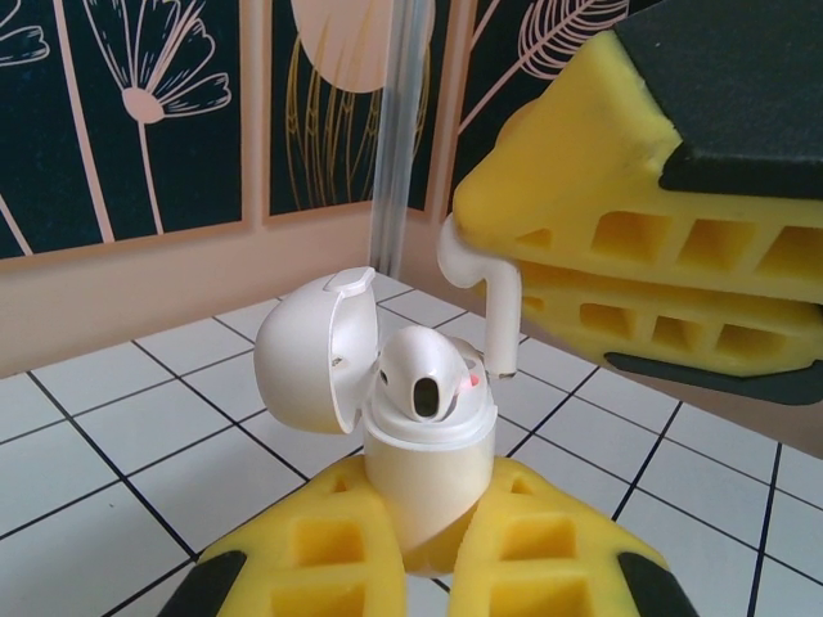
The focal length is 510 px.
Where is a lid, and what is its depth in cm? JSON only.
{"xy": [315, 350], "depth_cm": 7.2}
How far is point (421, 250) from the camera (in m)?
0.851
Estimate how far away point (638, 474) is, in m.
0.462
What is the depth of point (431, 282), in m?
0.859
